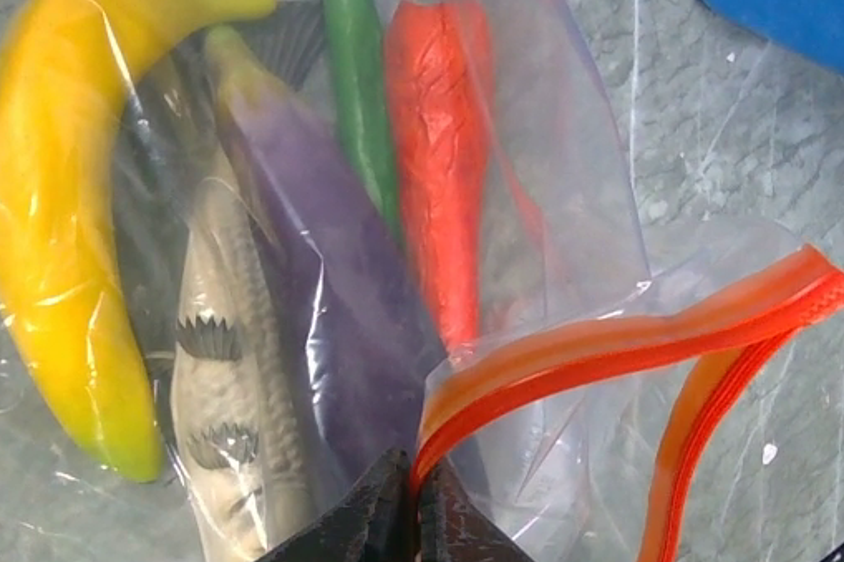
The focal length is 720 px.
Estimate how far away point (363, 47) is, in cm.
24.2
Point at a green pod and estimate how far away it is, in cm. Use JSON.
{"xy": [350, 10], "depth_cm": 24.1}
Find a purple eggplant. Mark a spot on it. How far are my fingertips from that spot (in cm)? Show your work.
Where the fingertips would meet: at (414, 460), depth ≈ 14.9 cm
Purple eggplant: at (355, 320), depth ≈ 22.4 cm
Ahead = object depth − fingertip depth = 22.4 − 14.9 = 7.5 cm
Right of the fingertips ≈ -2.2 cm
Down from the fingertips ≈ -3.5 cm
Straight-line distance = √(ahead² + right² + down²) = √(7.5² + (-2.2)² + (-3.5)²) = 8.6 cm
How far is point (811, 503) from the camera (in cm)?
35.9
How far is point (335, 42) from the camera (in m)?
0.242
